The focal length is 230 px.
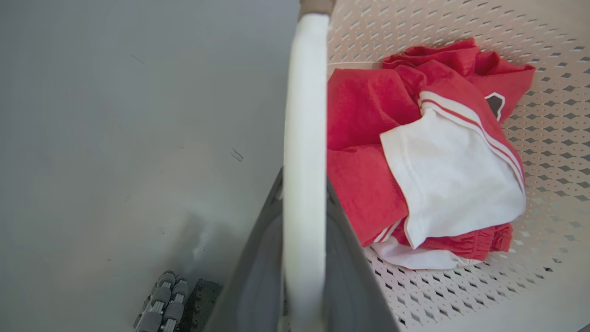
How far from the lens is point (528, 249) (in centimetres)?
18.3

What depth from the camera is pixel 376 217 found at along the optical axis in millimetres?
149

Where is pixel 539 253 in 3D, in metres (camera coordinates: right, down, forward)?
(0.211, 0.081, 0.178)

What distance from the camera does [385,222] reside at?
153mm

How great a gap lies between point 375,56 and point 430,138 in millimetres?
79

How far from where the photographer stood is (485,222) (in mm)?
165

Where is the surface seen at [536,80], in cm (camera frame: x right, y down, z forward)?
(20.0, -6.4, 17.3)

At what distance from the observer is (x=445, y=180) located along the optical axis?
150 mm

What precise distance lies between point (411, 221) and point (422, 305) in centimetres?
6.4

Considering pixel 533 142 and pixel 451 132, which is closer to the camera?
pixel 451 132

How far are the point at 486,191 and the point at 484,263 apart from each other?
0.078m

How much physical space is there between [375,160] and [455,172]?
57mm

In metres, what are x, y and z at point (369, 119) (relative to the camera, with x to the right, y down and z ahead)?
(0.051, -0.026, 0.151)

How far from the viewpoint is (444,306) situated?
0.516 ft

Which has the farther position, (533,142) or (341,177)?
(533,142)

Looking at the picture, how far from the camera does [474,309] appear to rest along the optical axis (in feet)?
0.508

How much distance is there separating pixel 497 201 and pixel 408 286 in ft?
0.306

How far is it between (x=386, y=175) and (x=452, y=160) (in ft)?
0.150

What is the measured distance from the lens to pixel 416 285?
0.175m

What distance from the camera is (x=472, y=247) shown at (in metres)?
0.170
